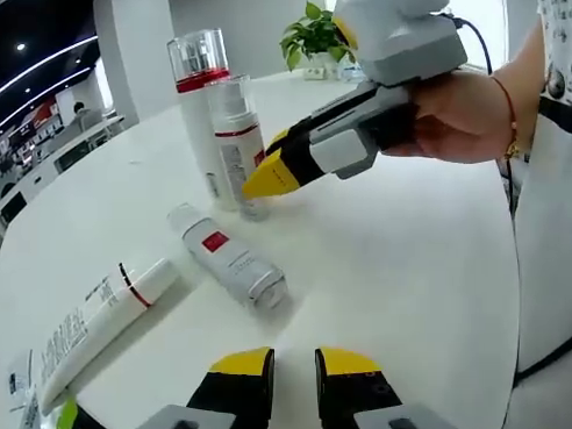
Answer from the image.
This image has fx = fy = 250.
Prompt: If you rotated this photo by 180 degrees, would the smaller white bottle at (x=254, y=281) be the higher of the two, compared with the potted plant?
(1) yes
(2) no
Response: (1) yes

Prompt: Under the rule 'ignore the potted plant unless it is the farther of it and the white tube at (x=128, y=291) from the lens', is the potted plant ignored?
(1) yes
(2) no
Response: (2) no

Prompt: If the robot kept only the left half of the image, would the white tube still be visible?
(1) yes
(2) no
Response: (1) yes

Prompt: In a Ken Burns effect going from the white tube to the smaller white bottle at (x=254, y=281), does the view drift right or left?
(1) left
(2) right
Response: (2) right

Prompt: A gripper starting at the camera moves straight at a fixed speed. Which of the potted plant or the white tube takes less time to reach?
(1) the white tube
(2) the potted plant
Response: (1) the white tube

